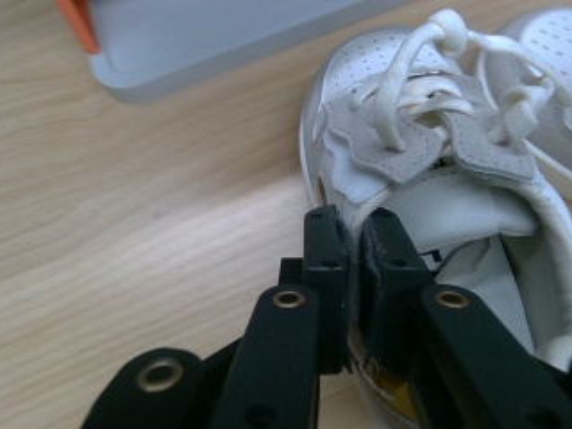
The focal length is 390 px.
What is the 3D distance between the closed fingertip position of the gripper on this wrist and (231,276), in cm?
7.2

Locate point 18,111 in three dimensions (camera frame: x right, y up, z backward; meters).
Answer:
(-0.144, 0.056, -0.217)

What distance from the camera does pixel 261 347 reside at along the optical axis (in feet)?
0.199

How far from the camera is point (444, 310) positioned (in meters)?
0.066

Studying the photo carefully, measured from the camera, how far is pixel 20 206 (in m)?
0.197

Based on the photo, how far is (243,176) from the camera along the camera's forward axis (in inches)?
7.29

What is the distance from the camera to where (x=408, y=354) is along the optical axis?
0.257 ft

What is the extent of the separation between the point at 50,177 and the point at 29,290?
0.056 meters

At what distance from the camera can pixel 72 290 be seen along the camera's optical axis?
178 mm

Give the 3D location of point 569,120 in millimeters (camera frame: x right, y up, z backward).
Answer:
(108, 36, -140)

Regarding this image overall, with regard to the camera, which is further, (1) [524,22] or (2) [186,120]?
(2) [186,120]

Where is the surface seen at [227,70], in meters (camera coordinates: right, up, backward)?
(-0.030, 0.076, -0.207)

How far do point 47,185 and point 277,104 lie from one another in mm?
121

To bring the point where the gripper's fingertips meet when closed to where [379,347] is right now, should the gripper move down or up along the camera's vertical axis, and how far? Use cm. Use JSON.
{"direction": "down", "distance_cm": 2.0}

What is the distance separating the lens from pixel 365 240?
0.312ft

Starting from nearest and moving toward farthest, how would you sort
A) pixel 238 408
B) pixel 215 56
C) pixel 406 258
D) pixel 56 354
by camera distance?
pixel 238 408, pixel 406 258, pixel 56 354, pixel 215 56

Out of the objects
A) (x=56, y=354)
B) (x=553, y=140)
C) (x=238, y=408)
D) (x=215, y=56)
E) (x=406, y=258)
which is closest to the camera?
(x=238, y=408)

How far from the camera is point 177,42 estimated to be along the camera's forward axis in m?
0.209

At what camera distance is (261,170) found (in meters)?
0.185

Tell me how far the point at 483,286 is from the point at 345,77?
0.326 ft

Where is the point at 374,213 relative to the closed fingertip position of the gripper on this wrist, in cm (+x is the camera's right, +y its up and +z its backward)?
(0.8, 0.8, 0.8)

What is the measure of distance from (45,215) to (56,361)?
0.227 ft

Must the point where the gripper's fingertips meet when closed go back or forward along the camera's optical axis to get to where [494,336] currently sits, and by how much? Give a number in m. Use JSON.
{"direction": "back", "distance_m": 0.054}

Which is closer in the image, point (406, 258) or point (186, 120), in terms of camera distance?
point (406, 258)

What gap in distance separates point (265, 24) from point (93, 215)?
130mm

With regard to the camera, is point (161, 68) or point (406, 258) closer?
point (406, 258)

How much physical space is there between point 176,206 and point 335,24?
12.6cm
